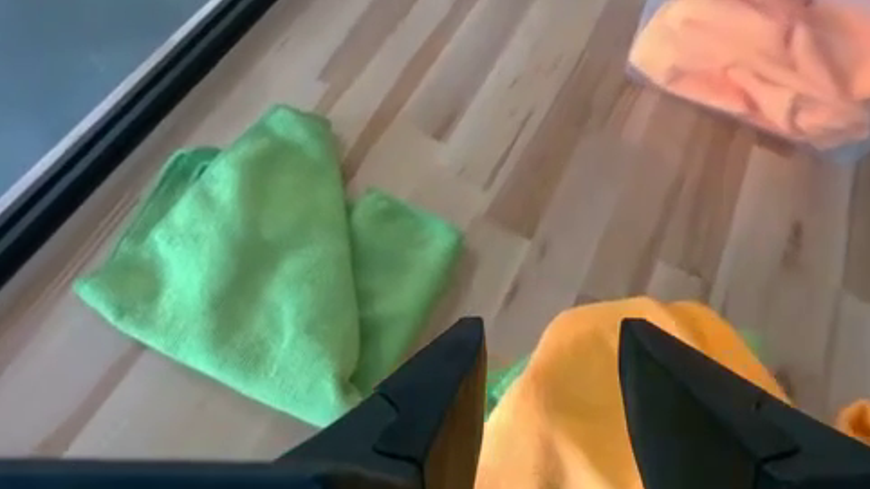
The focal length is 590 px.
The green cloth at column 268, row 280: nearer than 0.66 m to the end effector's fingertips?
yep
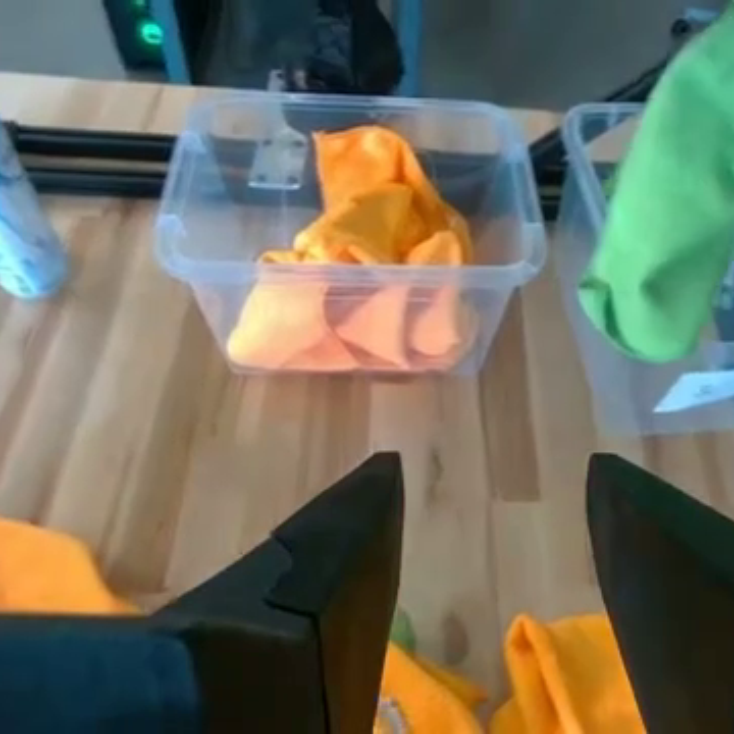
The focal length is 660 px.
The orange microfiber towel at column 571, row 694: nearer than 0.5 m to the end effector's fingertips?
yep
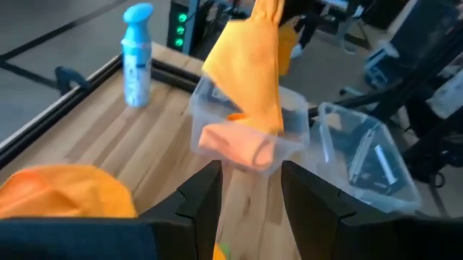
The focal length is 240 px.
The orange microfiber towel at column 48, row 191: nearer than 0.7 m to the end effector's fingertips?
yep
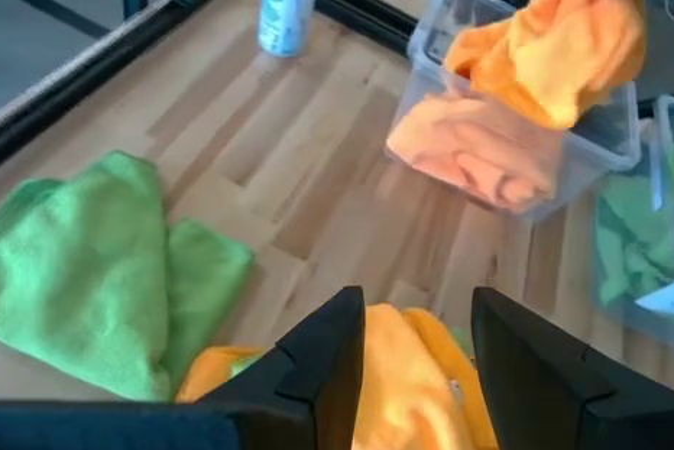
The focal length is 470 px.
The orange microfiber towel at column 548, row 58: nearer than 0.91 m to the end effector's fingertips?
yep
